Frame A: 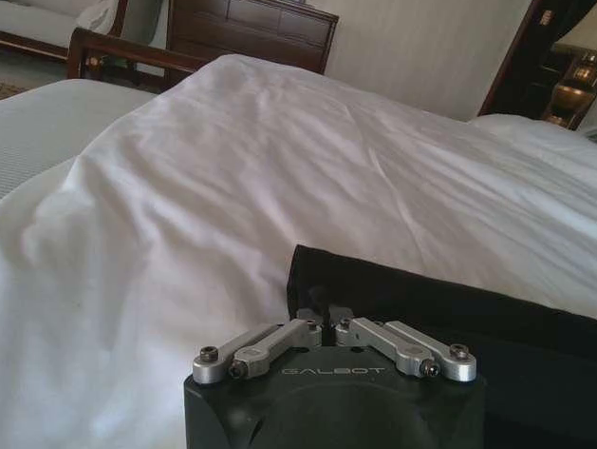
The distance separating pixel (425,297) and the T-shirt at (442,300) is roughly 1.4 cm.
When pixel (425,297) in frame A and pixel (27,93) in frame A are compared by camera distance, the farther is pixel (27,93) in frame A.
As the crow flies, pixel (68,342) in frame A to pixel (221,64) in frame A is 110.4 cm.
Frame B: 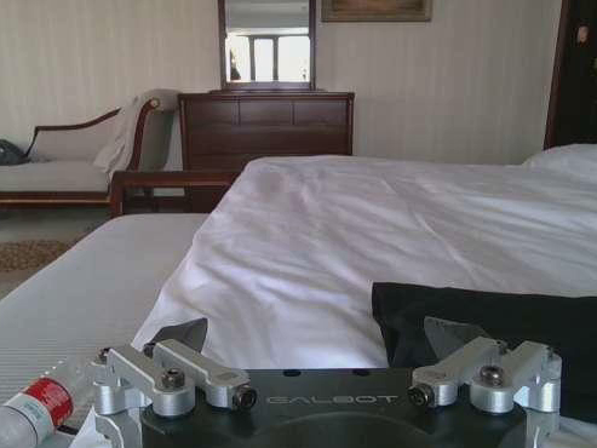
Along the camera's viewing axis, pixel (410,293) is 50.0 cm out.
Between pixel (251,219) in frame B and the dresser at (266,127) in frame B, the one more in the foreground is pixel (251,219) in frame B.
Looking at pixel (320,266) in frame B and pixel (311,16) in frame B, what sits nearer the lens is pixel (320,266) in frame B.
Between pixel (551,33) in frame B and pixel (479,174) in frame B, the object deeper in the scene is pixel (551,33) in frame B.
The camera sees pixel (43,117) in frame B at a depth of 357.2 cm.
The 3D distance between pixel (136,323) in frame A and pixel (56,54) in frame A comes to 287.5 cm.
